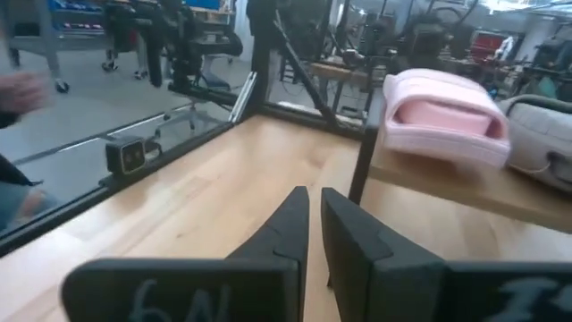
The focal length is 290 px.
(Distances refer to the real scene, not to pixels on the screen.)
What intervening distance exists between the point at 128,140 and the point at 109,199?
0.271 feet

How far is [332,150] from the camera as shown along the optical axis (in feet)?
2.082

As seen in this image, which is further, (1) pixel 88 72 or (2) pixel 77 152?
(1) pixel 88 72

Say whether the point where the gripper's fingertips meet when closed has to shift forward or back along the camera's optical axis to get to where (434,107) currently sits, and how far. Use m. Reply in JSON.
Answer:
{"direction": "forward", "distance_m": 0.116}

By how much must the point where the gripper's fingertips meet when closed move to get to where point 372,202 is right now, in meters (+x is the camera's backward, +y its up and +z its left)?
(-0.356, -0.048, -0.129)

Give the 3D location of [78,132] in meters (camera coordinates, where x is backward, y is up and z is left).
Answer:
(-2.323, 0.230, 1.689)

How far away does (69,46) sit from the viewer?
3487 millimetres

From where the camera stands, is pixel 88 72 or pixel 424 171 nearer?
pixel 424 171

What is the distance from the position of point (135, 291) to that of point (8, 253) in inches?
14.29

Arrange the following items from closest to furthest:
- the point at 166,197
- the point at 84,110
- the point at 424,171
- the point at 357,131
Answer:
the point at 424,171
the point at 166,197
the point at 357,131
the point at 84,110

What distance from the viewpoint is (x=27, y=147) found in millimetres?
2016

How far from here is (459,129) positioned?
0.226 meters

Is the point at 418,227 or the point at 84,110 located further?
the point at 84,110

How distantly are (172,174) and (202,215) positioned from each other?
11.5 centimetres

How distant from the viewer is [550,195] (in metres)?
0.236

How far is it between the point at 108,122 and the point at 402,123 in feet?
9.558

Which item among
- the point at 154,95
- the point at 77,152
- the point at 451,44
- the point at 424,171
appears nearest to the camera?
the point at 424,171

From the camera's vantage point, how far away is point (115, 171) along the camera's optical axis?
1.291 ft

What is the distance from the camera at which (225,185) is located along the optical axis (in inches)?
17.61

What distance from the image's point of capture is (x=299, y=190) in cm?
10.1

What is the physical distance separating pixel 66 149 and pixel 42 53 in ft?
6.718

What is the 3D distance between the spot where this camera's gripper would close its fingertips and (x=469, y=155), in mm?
174

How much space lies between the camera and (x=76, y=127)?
7.933 ft

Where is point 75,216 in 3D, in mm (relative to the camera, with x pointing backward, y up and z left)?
(-342, -67, 252)

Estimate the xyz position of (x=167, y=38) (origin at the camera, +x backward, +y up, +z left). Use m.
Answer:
(-0.740, 0.318, 0.305)

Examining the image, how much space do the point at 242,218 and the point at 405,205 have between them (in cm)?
26.8

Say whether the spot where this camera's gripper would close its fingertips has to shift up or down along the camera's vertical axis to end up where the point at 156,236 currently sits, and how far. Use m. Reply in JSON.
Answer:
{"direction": "down", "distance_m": 0.068}
